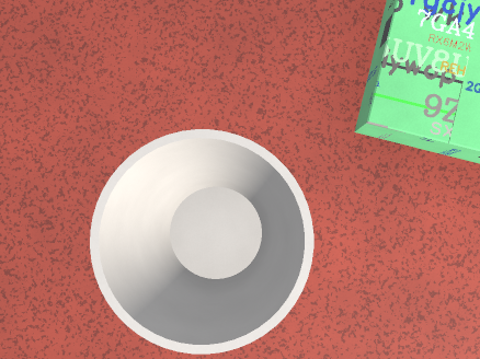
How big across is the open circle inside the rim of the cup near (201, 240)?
About 7.8 cm

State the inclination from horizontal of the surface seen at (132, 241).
About 85°

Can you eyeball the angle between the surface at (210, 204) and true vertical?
About 90°

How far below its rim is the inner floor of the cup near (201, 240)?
About 12.9 cm

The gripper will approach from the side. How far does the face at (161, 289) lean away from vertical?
About 5°

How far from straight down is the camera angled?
About 4°

